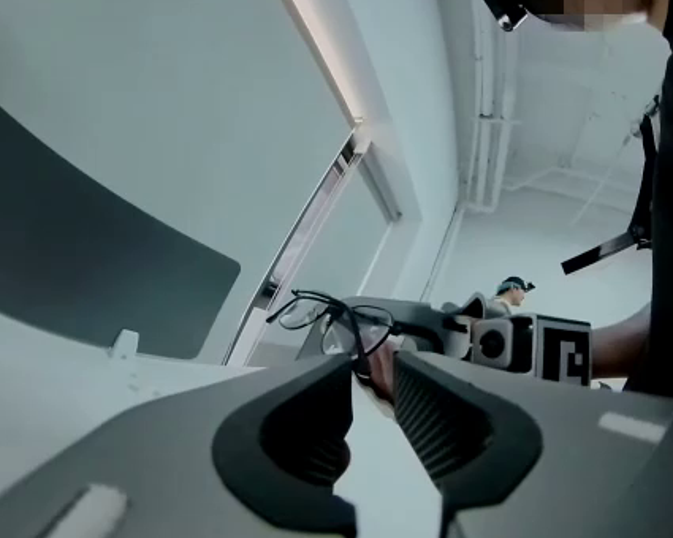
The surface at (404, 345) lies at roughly 7 inches from the camera.
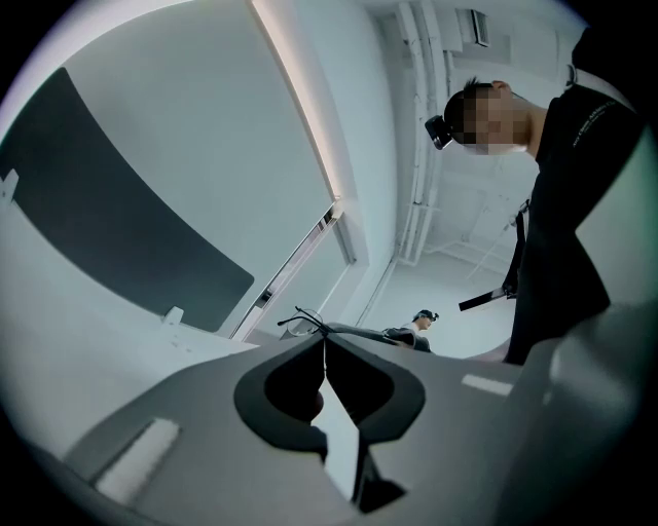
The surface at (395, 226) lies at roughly 85 inches from the camera.
